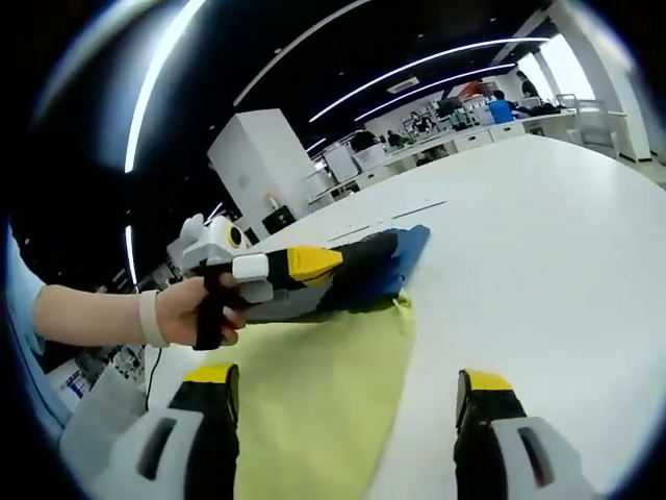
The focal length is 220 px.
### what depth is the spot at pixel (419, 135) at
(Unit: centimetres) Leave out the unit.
463.4

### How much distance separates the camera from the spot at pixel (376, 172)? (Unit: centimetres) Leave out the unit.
216.0

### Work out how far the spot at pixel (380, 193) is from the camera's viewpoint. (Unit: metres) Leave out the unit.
0.727

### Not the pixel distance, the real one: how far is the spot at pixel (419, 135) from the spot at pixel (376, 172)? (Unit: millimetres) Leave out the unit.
3752

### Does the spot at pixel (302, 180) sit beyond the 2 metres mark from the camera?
yes

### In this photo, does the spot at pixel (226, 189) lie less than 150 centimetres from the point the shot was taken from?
no

